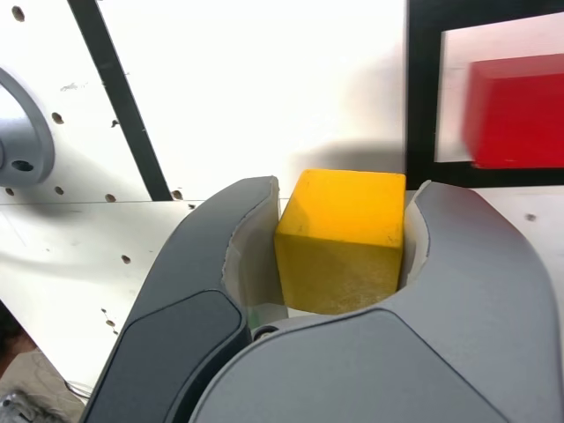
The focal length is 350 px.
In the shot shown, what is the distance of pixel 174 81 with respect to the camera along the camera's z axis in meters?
0.21

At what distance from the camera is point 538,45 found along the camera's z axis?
0.16 metres

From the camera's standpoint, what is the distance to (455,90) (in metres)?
0.18

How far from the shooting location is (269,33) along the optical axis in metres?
0.19

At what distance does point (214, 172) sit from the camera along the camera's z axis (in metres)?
0.24

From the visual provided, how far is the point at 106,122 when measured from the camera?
0.801ft

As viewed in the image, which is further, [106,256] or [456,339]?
[106,256]

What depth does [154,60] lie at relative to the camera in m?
0.21

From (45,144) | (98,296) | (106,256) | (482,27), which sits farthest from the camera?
(98,296)

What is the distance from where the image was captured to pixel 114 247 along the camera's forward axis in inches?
12.41

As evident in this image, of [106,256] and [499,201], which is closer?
[499,201]

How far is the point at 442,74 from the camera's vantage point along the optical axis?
17.7 cm

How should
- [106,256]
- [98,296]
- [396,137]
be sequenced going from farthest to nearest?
[98,296] → [106,256] → [396,137]

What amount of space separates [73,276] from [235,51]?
29.6cm

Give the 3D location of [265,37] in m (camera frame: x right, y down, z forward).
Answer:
(-0.008, -0.096, 0.188)

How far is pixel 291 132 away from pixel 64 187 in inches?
8.09

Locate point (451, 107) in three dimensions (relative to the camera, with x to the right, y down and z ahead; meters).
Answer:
(0.093, -0.056, 0.185)

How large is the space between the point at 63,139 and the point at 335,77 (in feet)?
0.69

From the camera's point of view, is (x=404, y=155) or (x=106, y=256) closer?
(x=404, y=155)

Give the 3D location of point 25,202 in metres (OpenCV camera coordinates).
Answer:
(-0.233, -0.009, 0.312)

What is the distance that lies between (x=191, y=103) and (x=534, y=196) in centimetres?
21.5

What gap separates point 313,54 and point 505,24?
9.2cm

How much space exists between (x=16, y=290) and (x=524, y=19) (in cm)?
52.1
